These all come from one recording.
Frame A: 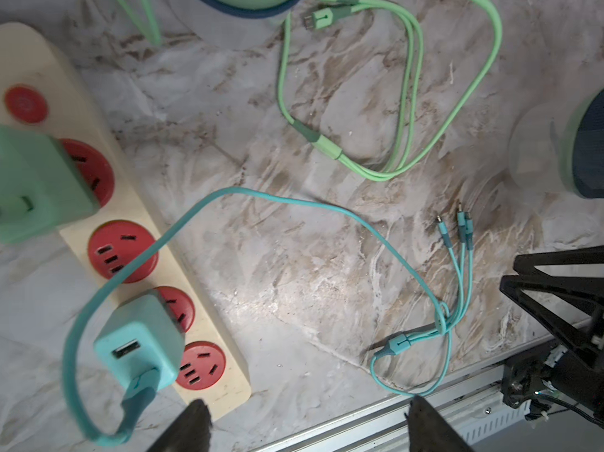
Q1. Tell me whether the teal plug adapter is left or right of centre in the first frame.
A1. Left

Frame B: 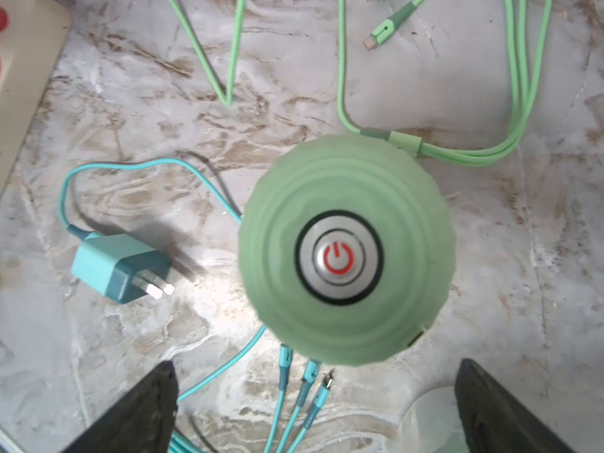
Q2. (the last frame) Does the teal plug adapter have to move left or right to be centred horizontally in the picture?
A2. Right

